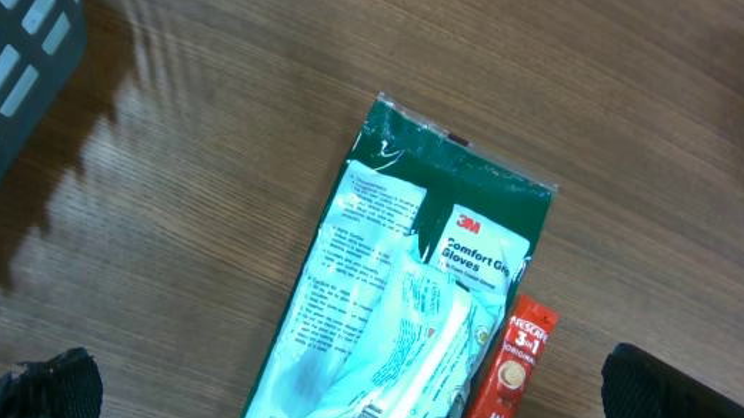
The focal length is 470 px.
To widen the gap between the printed barcode at (369, 415) and the red Nescafe stick at (530, 324) by moving only the red Nescafe stick at (530, 324), should it be shoved left or right in the image?
Answer: right
Rotating the picture 90 degrees counterclockwise, which would sit farther right, the red Nescafe stick at (530, 324) or the printed barcode at (369, 415)?
Answer: the printed barcode
Along the camera's left-right direction, which way would the red Nescafe stick at (530, 324) have to move to get farther from the printed barcode at (369, 415): right or left?
Answer: right
